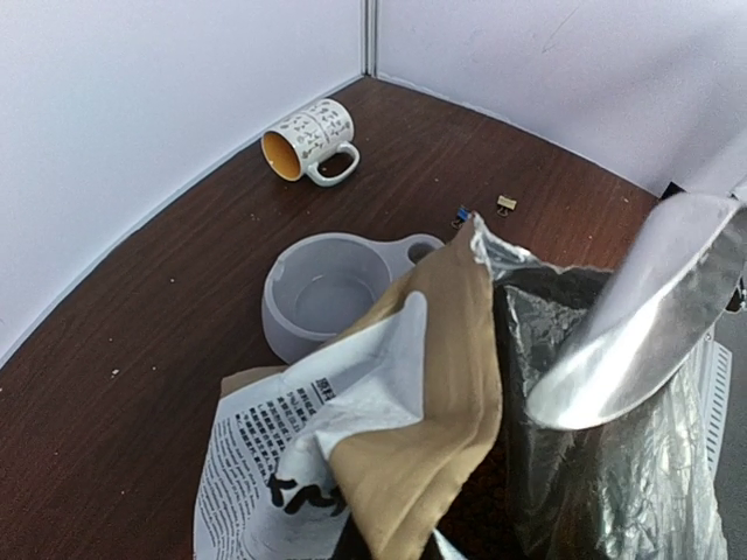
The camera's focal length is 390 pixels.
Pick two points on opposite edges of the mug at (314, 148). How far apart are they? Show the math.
Real span ≈ 13.4 cm
Edge pixels: (274, 170), (353, 128)
Span in pixels = √((353 − 274)² + (170 − 128)²) = 89 px
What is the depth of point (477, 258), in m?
0.118
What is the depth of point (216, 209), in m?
0.531
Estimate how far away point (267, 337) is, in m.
0.401
